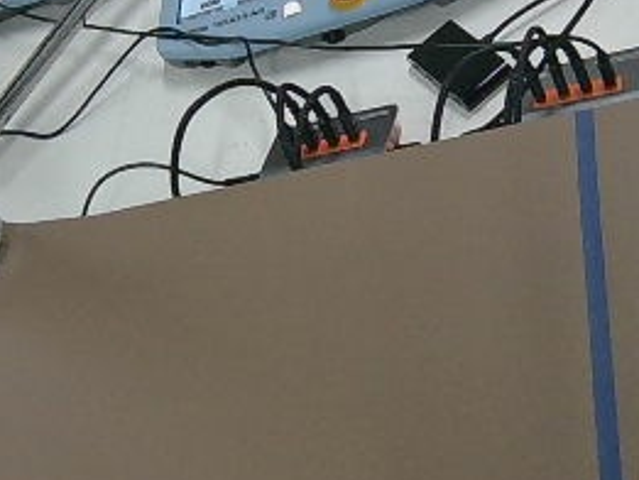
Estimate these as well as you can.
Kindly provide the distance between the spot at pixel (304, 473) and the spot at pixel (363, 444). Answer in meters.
0.032 meters
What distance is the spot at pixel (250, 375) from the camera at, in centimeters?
59.9 centimeters
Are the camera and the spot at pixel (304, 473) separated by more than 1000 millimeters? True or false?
false
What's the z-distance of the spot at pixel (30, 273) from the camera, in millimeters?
709 millimeters
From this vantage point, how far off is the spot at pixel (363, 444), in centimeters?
55.1 centimeters
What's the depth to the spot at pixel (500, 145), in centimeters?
60.5 centimeters
